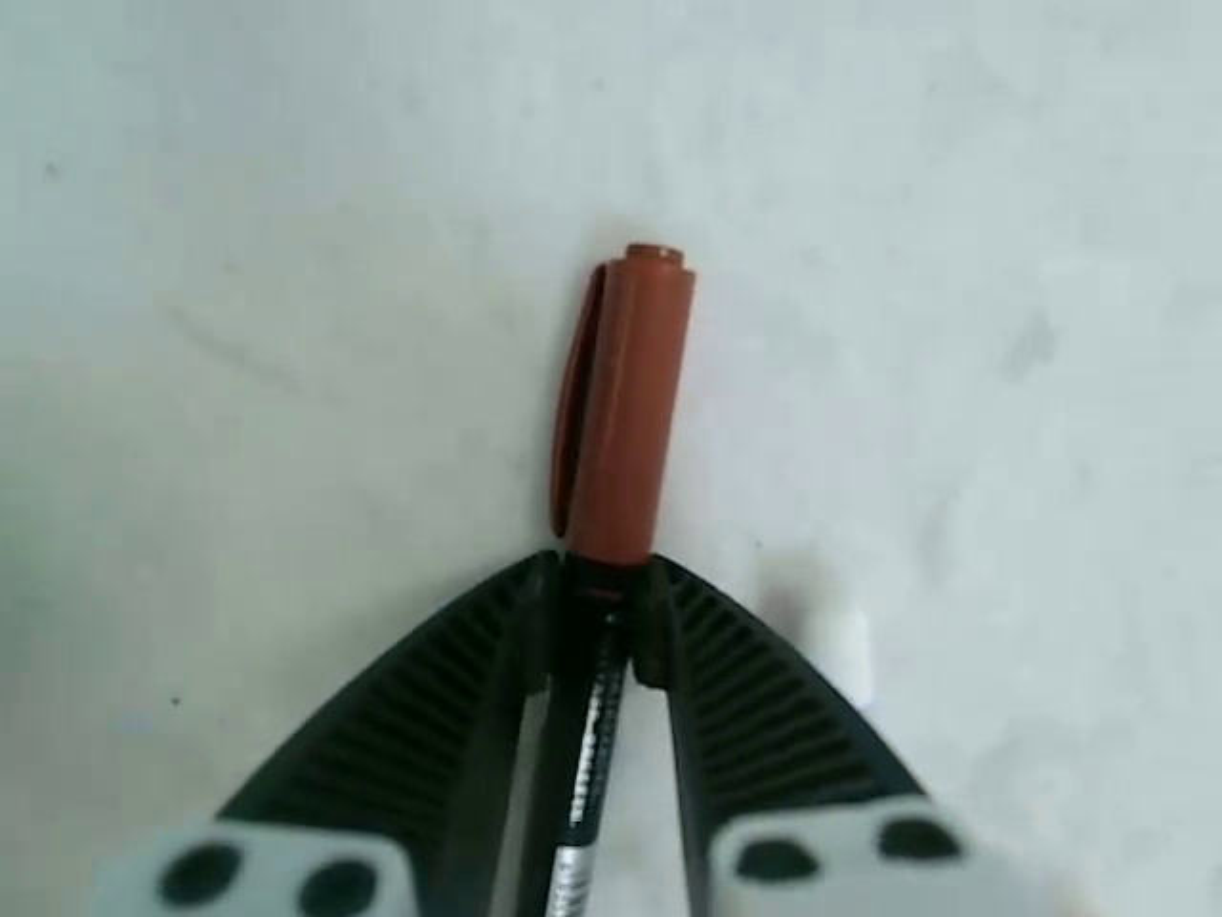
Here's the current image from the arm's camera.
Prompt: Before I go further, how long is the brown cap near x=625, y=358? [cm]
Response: About 4.6 centimetres

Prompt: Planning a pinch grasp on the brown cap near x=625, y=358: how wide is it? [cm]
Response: About 1.7 centimetres

